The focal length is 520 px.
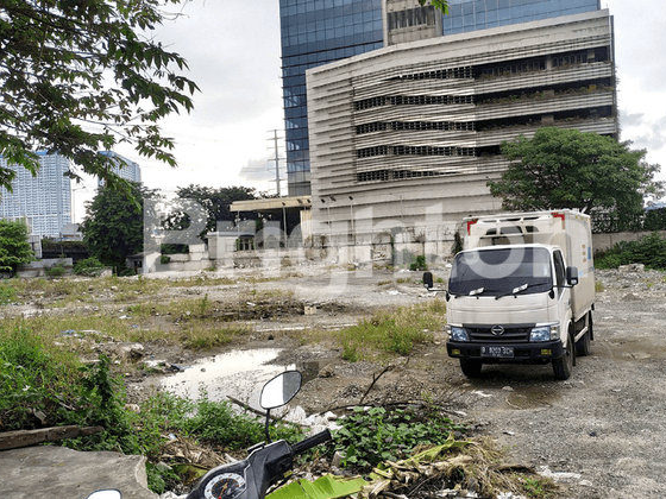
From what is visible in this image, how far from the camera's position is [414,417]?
5.92 m

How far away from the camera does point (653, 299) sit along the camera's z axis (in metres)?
16.7

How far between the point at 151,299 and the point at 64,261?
120 feet

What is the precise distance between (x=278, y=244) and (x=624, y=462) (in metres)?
63.3

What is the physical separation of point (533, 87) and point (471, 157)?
898cm

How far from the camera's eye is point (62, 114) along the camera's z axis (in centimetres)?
592

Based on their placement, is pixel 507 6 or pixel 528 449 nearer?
pixel 528 449

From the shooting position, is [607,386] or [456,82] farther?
[456,82]

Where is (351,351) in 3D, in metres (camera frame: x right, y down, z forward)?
(0.36, 1.94, 9.89)

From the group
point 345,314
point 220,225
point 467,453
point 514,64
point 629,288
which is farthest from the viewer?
point 220,225

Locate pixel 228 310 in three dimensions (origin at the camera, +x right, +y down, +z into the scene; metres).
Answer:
(-3.61, 2.14, 18.34)

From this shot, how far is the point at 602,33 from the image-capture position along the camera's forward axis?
4719cm

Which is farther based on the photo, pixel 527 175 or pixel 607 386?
pixel 527 175

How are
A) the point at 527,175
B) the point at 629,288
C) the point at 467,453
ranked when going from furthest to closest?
the point at 527,175, the point at 629,288, the point at 467,453

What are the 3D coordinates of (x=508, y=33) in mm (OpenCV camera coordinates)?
(17802, -21888, 51386)

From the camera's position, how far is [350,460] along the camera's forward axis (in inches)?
188

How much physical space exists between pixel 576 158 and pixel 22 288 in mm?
34195

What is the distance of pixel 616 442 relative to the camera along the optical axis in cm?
515

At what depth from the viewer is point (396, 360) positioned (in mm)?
9606

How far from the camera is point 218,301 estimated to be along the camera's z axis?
21.3 m

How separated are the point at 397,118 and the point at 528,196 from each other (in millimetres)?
25046

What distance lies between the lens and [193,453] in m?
4.99

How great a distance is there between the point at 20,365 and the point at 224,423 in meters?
2.33
